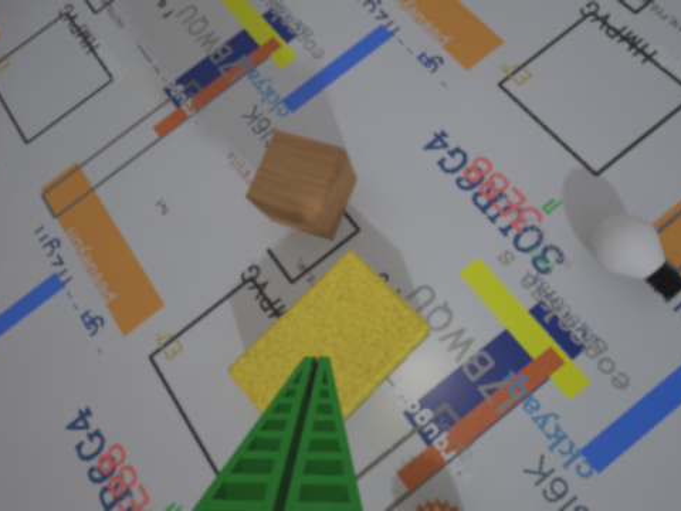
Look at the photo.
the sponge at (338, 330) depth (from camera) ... 22 cm
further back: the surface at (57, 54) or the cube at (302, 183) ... the surface at (57, 54)
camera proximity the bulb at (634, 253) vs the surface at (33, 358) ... the bulb at (634, 253)
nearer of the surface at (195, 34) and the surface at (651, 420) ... the surface at (651, 420)
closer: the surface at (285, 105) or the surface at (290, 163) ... the surface at (290, 163)
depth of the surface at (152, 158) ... 30 cm
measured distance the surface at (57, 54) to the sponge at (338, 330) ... 30 cm
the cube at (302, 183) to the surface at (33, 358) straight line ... 20 cm
